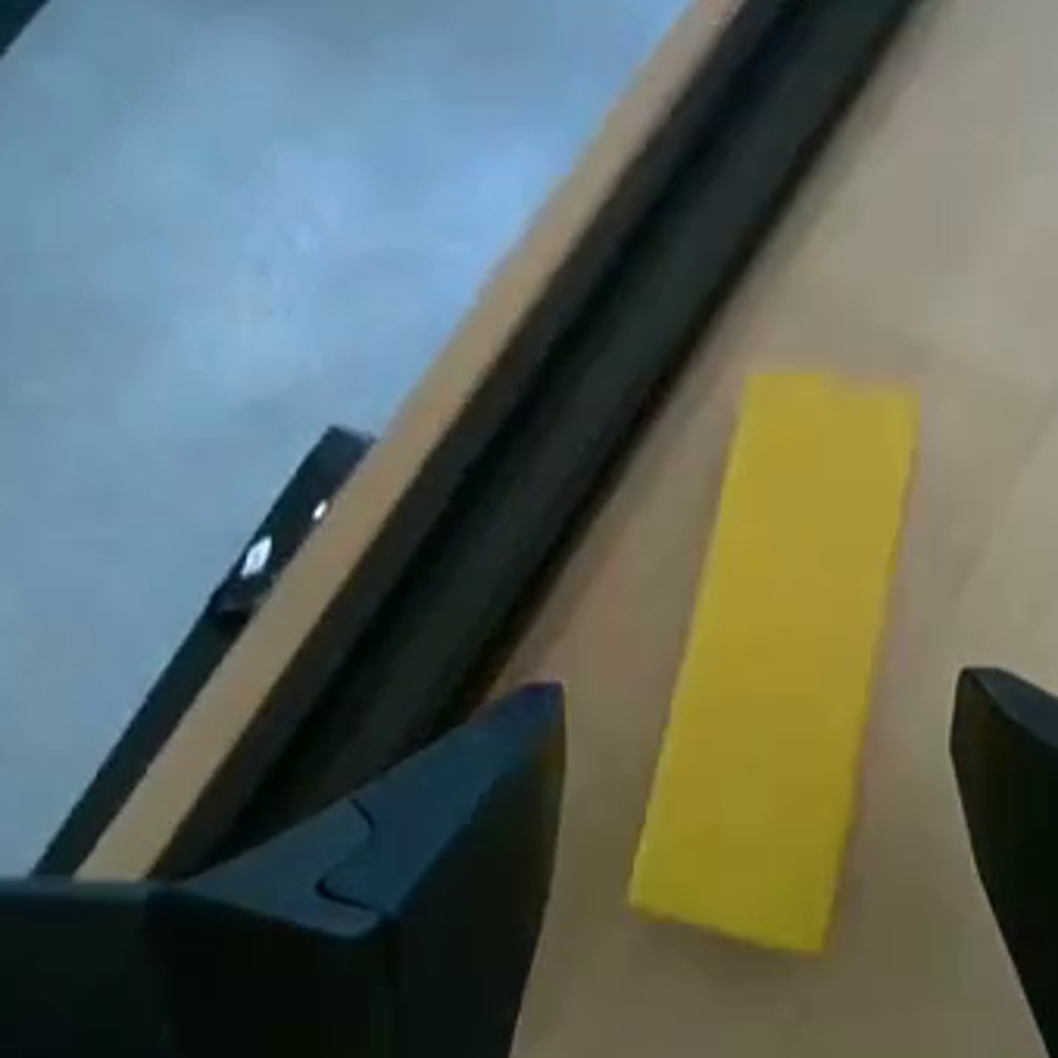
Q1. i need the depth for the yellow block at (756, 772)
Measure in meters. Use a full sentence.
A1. In this image, the depth of the yellow block at (756, 772) is roughly 0.133 meters.

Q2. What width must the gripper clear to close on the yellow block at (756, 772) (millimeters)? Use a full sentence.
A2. The real-world width of the yellow block at (756, 772) is close to 25 millimeters.

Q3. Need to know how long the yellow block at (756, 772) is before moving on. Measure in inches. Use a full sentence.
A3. Lengthwise, the yellow block at (756, 772) comes in at around 3.1 inches.

